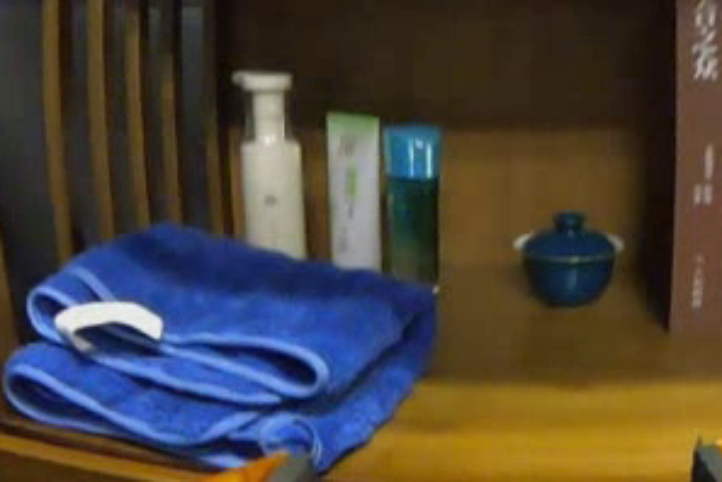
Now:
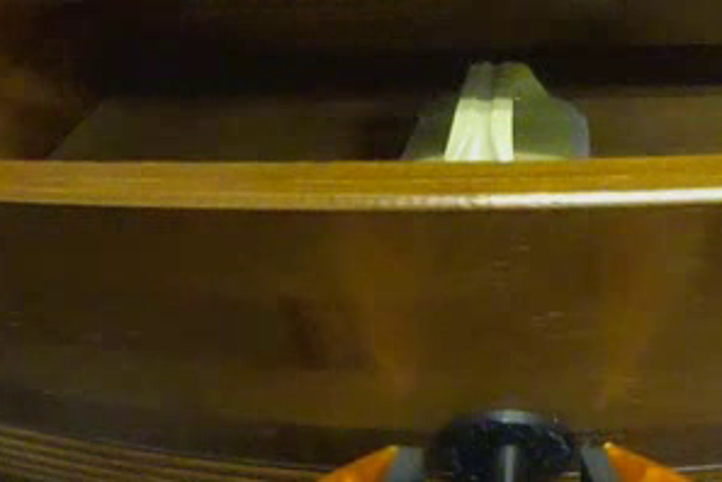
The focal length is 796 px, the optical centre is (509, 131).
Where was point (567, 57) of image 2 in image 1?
out of view
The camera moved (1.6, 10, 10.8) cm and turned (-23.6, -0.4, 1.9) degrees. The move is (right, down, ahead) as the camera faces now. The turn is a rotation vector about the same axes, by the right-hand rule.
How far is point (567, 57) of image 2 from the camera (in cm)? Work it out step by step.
In image 1: out of view, so can't triangulate
Depth ≈ 40.6 cm
